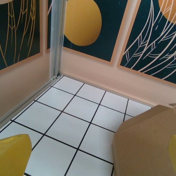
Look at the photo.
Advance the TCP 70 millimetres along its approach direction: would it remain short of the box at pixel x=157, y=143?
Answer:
Yes.
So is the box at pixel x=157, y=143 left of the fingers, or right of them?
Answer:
Right, no doubt.
